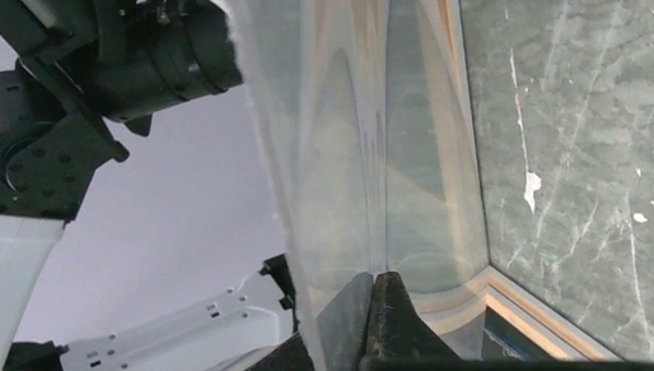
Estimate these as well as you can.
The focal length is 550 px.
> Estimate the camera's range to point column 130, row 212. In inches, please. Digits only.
31.1
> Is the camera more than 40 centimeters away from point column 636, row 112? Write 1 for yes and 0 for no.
0
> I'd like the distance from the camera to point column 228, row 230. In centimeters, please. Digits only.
86.4
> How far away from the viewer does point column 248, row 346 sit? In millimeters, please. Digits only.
544
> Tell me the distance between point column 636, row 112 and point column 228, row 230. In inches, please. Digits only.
27.2
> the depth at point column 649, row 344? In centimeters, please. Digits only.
31.3
